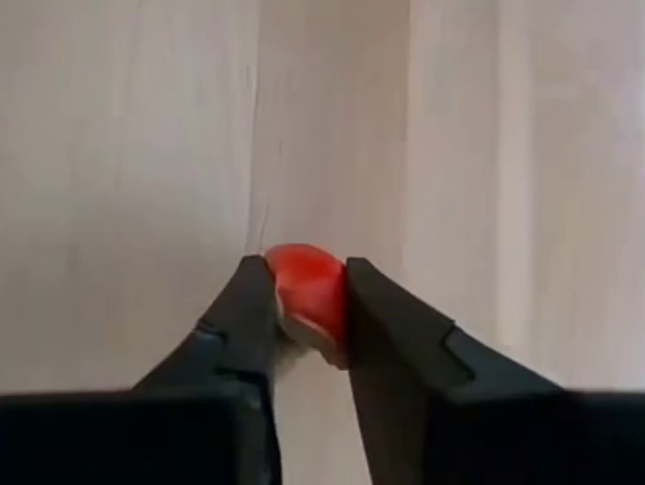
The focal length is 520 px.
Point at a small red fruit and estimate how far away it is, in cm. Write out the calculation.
Position in the image: (304, 287)
Edges: (304, 243), (306, 347)
Size in pixels = √((306 − 304)² + (347 − 243)²) = 104 px
Actual size ≈ 2.1 cm
Distance = focal length × actual size ÷ size in pixels = 520 × 2.1 ÷ 104 = 10.5 cm
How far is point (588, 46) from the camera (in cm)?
17.8
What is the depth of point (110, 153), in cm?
14.1
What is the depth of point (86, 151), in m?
0.140
